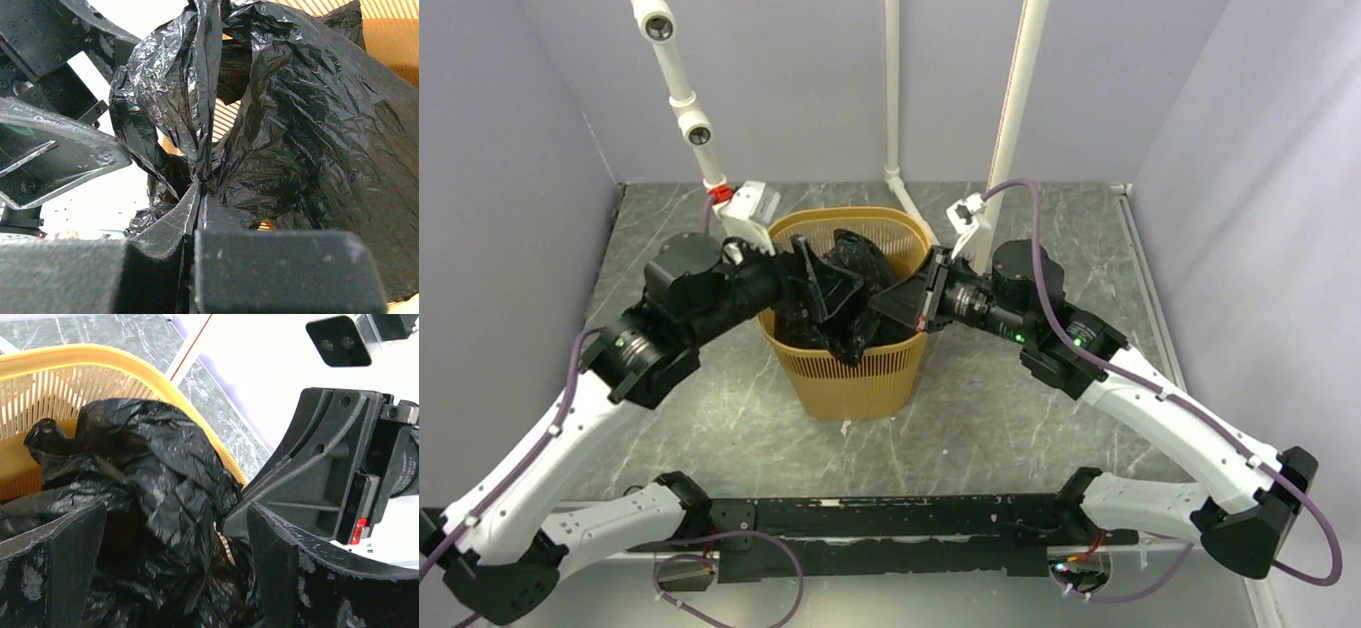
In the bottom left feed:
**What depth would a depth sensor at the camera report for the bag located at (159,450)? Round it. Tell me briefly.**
Approximately 0.14 m.

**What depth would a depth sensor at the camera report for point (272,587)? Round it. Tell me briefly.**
Approximately 0.10 m.

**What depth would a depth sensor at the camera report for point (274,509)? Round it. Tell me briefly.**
Approximately 0.19 m.

